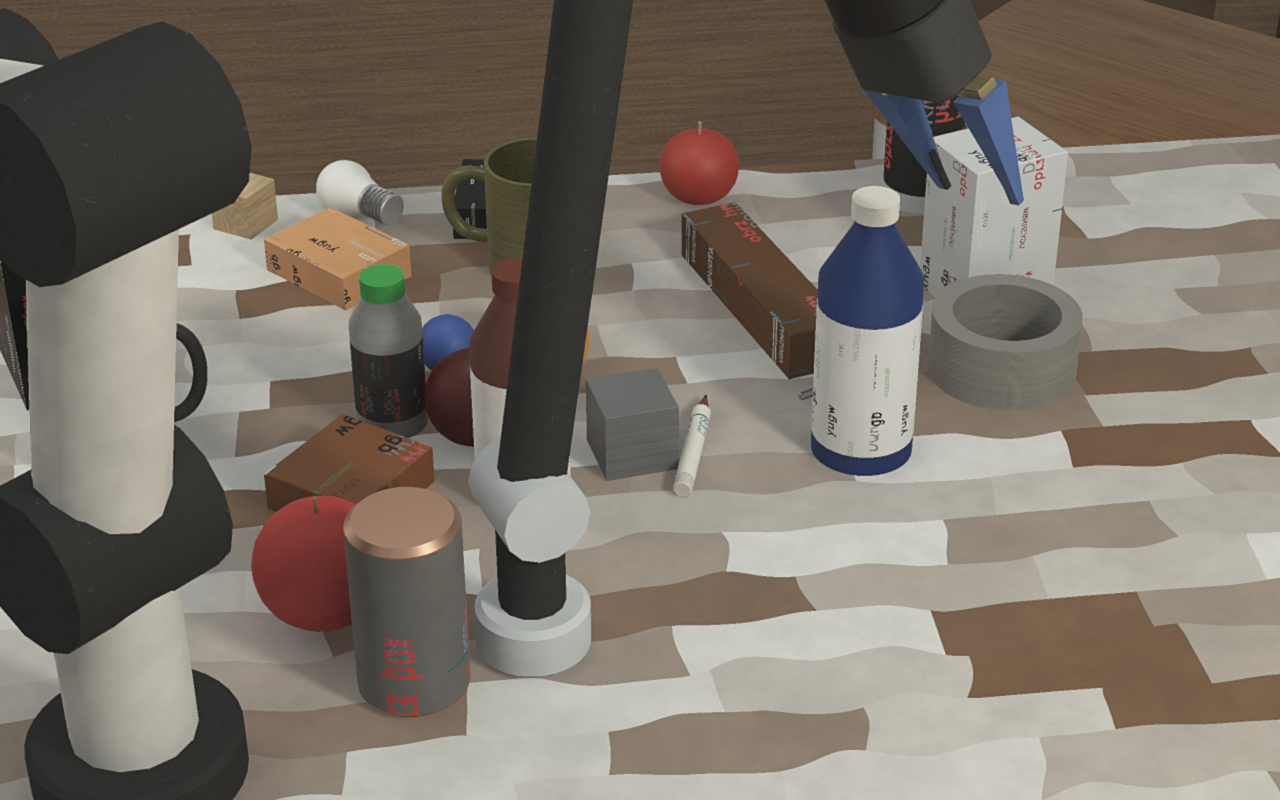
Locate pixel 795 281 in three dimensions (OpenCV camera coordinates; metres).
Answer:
(0.112, -0.085, 1.691)

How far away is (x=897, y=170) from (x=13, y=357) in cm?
68.9

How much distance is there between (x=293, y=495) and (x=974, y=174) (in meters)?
0.528

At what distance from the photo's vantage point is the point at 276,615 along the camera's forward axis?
55.17 inches

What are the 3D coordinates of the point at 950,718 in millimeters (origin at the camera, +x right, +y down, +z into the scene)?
(179, 184, 1353)

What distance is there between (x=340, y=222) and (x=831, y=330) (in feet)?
1.501

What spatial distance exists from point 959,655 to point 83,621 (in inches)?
20.59

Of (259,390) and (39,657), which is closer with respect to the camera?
(39,657)

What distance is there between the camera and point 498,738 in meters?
1.340

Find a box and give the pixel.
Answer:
(985,216)

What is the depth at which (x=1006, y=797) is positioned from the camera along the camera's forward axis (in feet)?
4.259

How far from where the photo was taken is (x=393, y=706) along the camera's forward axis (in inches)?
53.05

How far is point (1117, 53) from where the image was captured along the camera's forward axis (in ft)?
8.666

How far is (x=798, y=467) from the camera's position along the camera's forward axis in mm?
1563

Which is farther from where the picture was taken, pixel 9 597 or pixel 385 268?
pixel 385 268

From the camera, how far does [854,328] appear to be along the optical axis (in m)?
1.494

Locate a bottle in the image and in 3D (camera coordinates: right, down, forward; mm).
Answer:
(867, 343), at (145, -36, 1497)

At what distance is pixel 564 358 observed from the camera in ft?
4.213

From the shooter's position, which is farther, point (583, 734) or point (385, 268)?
point (385, 268)
